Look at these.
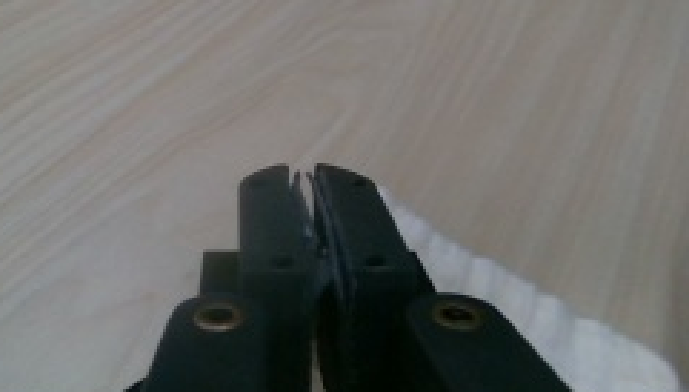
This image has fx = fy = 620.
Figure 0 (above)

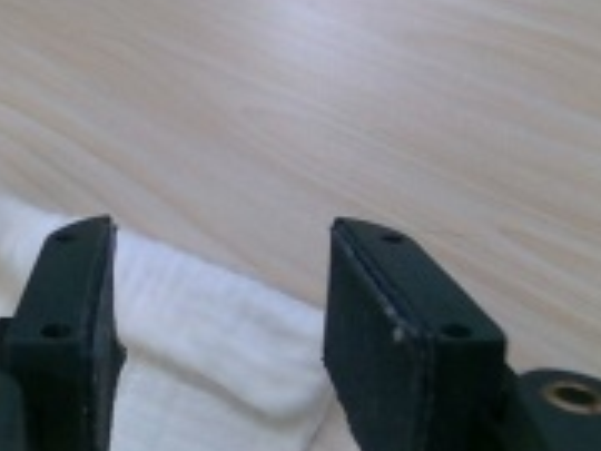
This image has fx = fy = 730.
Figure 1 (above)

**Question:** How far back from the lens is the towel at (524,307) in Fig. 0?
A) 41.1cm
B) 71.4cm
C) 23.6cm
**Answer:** C

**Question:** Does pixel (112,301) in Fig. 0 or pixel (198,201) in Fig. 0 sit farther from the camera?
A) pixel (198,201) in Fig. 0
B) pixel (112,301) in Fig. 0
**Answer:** A

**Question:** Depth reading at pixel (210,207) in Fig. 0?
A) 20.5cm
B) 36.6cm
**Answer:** A

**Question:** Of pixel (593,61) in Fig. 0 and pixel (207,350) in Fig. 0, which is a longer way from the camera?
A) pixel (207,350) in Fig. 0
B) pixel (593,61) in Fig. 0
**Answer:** B

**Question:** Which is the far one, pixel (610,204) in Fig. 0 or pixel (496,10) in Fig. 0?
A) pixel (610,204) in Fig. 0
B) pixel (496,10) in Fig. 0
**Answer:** B

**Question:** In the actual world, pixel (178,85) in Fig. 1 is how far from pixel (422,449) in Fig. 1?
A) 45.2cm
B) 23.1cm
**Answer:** B

